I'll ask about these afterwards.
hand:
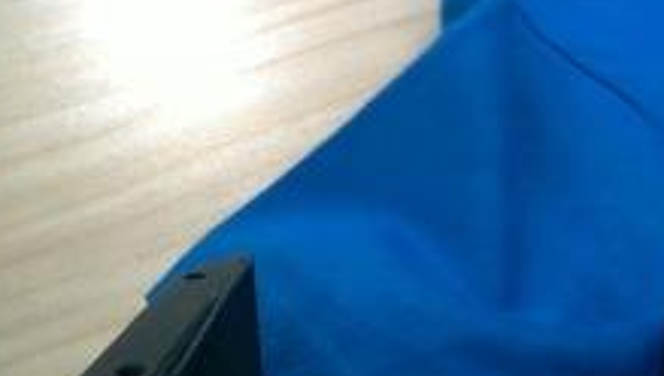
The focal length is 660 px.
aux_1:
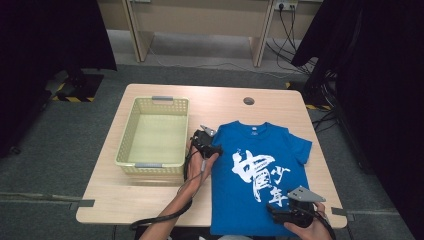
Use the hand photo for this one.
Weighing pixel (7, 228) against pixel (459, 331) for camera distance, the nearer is pixel (459, 331).
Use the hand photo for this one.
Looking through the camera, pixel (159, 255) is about 132 millimeters away.
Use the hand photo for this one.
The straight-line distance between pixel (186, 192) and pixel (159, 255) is 15 millimeters.
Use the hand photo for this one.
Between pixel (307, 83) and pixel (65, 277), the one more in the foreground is pixel (65, 277).
